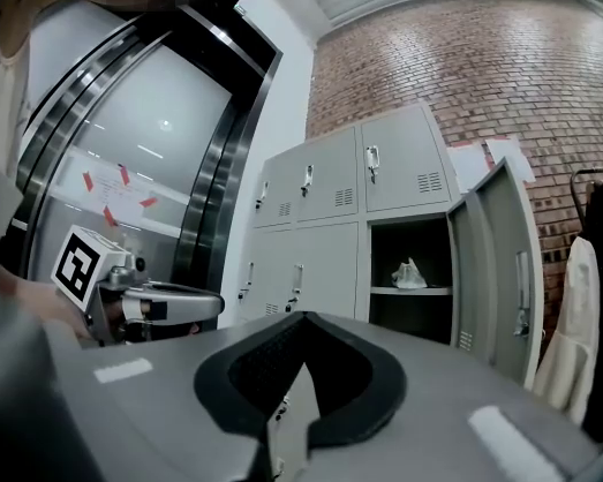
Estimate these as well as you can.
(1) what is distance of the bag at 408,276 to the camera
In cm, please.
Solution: ~47.0 centimeters
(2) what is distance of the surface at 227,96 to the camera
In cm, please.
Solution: ~104.9 centimeters
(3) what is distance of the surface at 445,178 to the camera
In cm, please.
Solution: ~40.9 centimeters
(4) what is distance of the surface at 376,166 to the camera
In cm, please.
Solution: ~56.0 centimeters
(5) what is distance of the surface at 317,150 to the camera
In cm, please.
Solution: ~75.4 centimeters
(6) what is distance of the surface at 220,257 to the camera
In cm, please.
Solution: ~78.8 centimeters
